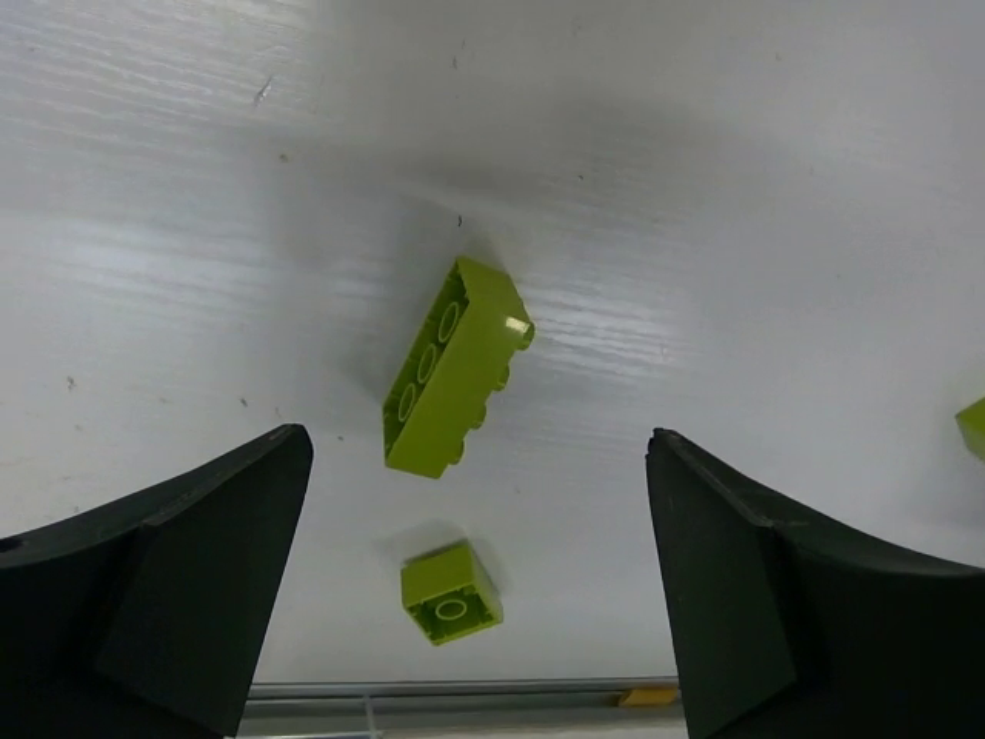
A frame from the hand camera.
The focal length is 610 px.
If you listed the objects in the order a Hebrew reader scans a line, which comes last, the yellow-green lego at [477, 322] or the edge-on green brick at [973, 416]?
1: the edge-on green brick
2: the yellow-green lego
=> 2: the yellow-green lego
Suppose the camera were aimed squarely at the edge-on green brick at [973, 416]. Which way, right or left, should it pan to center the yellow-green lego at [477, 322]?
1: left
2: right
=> 1: left
